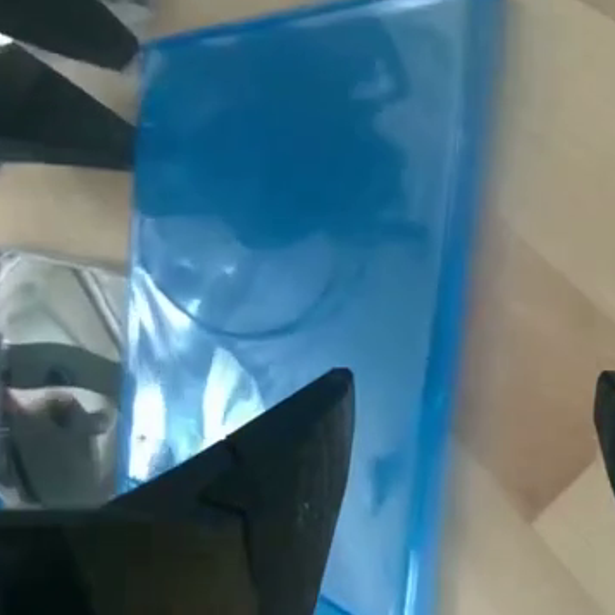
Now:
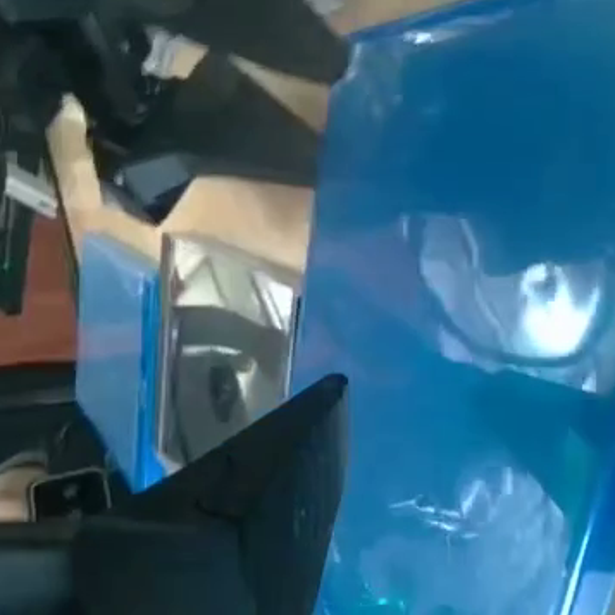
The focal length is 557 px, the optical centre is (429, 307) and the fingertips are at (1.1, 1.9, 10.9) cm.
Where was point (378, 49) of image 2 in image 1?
[174, 57]
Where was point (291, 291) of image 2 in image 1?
[124, 281]
